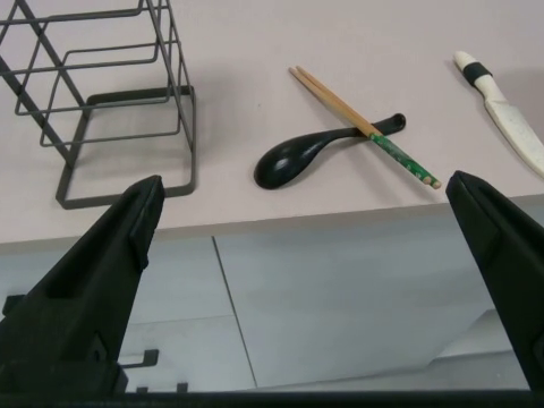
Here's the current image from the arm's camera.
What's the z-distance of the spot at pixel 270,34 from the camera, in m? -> 0.500 m or so.
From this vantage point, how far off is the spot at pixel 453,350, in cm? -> Maybe 82.5 cm.
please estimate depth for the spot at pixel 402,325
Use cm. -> It's 57.0 cm away.
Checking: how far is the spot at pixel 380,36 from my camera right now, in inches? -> 19.2 in.
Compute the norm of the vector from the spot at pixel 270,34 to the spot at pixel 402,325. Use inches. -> It comes to 18.5 in.
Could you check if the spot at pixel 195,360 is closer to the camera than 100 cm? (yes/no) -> Yes.
